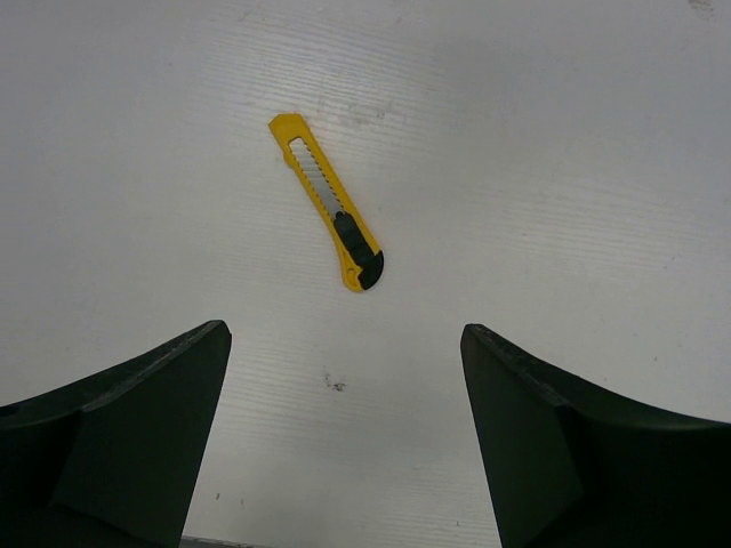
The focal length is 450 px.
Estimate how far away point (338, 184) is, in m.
0.30
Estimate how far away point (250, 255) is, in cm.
30.8
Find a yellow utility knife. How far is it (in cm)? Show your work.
Position in the image: (359, 251)
Edges: (289, 113), (372, 285)
Size in the image = √((372 − 289)² + (285 − 113)²) = 191 px
True size ≈ 12.7 cm
Depth = focal length × true size / size in the image = 450 × 12.7 / 191 = 29.9 cm
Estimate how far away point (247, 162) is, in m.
0.30
